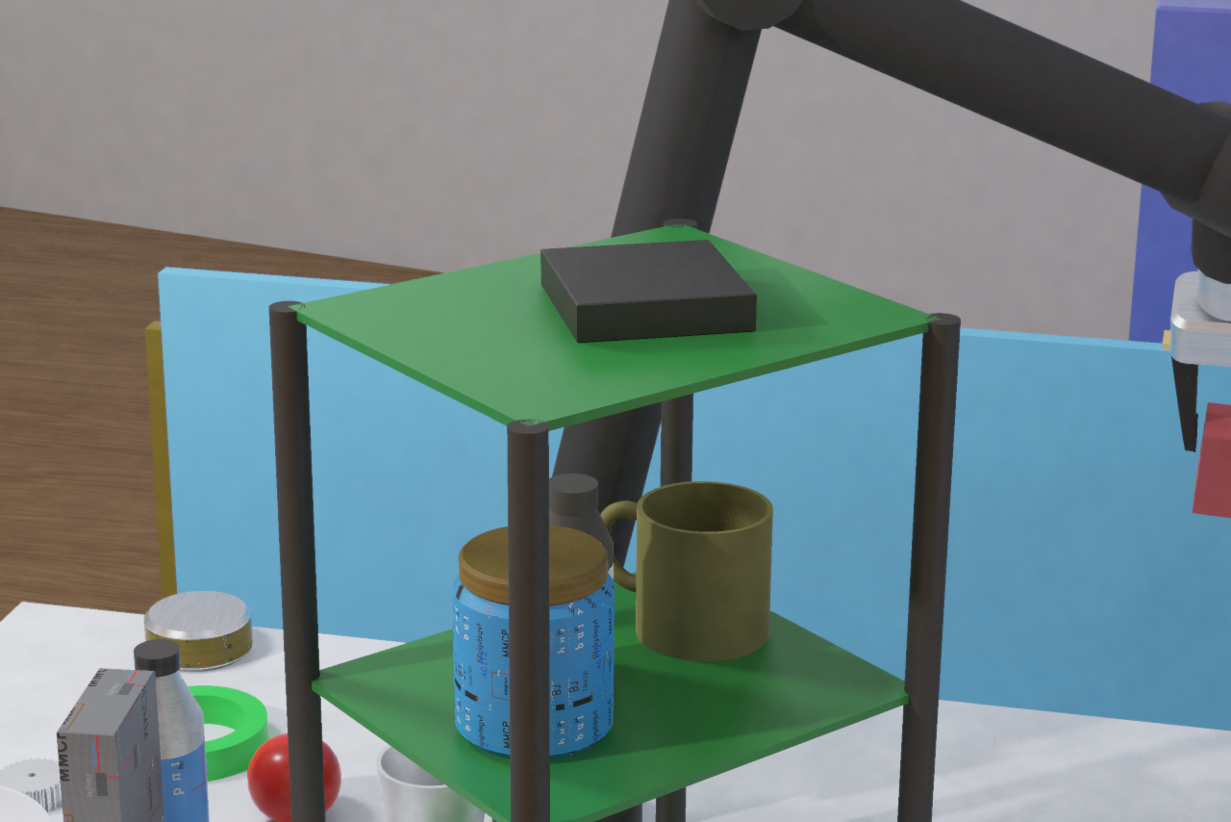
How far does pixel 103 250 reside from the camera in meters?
5.449

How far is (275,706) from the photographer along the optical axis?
1.926 metres

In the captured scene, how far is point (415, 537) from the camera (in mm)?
2394

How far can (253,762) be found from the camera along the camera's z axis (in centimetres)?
174.4

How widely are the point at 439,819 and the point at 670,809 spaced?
166 mm

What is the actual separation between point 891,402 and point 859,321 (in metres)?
0.883

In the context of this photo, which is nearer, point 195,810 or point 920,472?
point 920,472

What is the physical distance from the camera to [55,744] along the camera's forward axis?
1865mm

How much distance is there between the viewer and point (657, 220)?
5.217 feet

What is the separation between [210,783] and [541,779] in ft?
1.985

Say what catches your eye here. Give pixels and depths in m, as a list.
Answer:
- gear (35, 781): 1.776 m
- mug (699, 571): 1.462 m

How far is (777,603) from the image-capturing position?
233.3cm

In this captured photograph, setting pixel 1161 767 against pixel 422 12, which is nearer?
pixel 1161 767

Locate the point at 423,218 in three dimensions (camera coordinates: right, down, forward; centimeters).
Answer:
(-40.6, -40.8, 529.4)

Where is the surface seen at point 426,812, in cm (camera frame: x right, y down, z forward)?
(-12.1, 25.6, 159.7)

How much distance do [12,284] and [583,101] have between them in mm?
1256

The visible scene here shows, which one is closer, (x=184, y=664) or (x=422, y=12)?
(x=184, y=664)

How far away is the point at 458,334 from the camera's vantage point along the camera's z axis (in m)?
1.339
